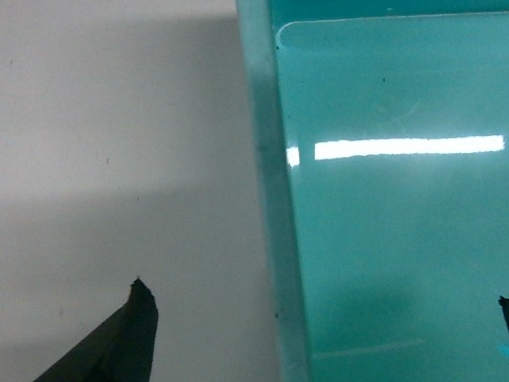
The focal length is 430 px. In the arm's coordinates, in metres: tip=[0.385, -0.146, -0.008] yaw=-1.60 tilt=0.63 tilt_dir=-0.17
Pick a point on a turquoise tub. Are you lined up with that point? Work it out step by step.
Turquoise tub: at (437, 88)
Going straight down, the gripper lands at: (304, 286)
Gap right in the image ~ 0.053 m
Gap up in the image ~ 0.075 m
Image right, in the arm's axes = (cos(yaw), sin(yaw)) = (cos(-1.60), sin(-1.60)) = (-0.029, -1.000)
Image up, in the arm's axes = (-sin(yaw), cos(yaw)) = (1.000, -0.029)
Move = gap right * image right + gap up * image up = 0.053 * (-0.029, -1.000) + 0.075 * (1.000, -0.029) = (0.073, -0.055) m
Target = tip + move = (0.385, -0.146) + (0.073, -0.055) = (0.458, -0.201) m
Distance to move = sqrt(0.073**2 + (-0.055)**2) = 0.091 m
Lined up (within 0.02 m)? 0.091 >= 0.02, so no
